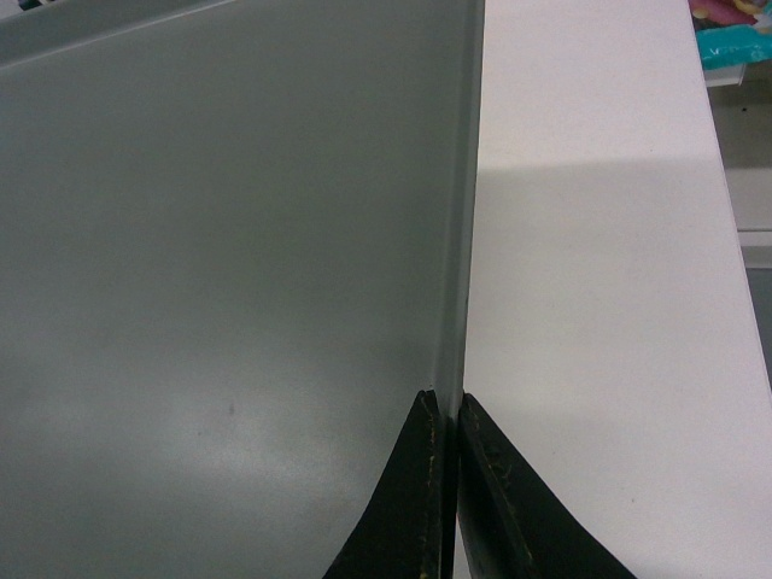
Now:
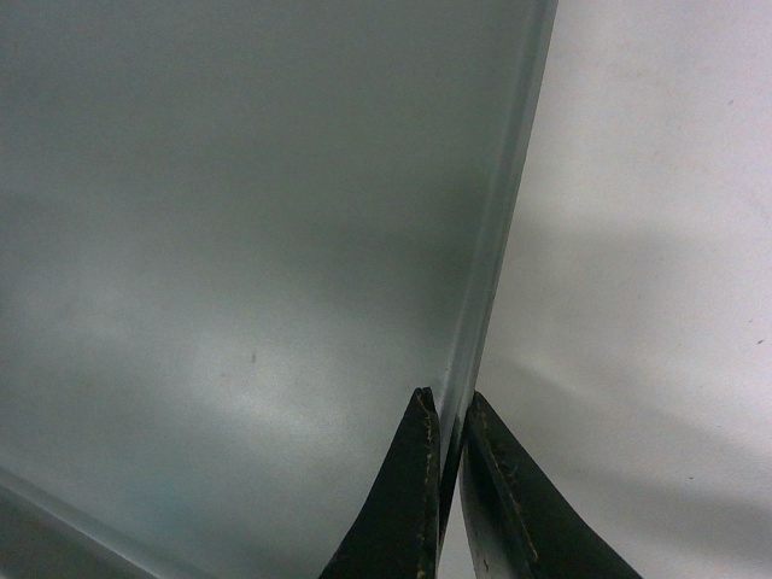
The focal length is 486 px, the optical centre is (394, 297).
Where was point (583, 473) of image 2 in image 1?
[484, 312]
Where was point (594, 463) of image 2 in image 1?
[488, 306]
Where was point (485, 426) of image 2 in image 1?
on the gripper
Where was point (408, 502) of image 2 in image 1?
on the gripper
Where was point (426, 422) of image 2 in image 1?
on the gripper
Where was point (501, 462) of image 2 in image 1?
on the gripper
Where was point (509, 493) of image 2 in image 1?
on the gripper
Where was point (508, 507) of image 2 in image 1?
on the gripper
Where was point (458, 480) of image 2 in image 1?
on the gripper
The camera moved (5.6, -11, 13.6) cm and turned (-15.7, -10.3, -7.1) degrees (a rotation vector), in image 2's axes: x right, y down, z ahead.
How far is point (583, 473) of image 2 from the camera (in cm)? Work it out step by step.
Same point in image 1: (484, 312)
Lens distortion: small
With the camera's turn undone = (484, 312) rotated by (15.7, 10.3, 7.1) degrees = (589, 192)
Disparity in y = 192 - 473 = -281 px
Pixels from centre = 192 - 297 = -105 px
Depth = (focal length * move down - pixels from centre * move ahead) / disparity = (486 * (-11) - (-105) * 13.6) / (-281) = (-5346 - (-1428)) / (-281) = -3918 / (-281) = 13.9 cm
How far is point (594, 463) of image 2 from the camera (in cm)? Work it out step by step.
Same point in image 1: (488, 306)
Lens distortion: small
With the camera's turn undone = (488, 306) rotated by (15.7, 10.3, 7.1) degrees = (594, 185)
Disparity in y = 185 - 463 = -278 px
Pixels from centre = 185 - 297 = -112 px
Depth = (focal length * move down - pixels from centre * move ahead) / disparity = (486 * (-11) - (-112) * 13.6) / (-278) = (-5346 - (-1523.2)) / (-278) = -3822.8 / (-278) = 13.8 cm
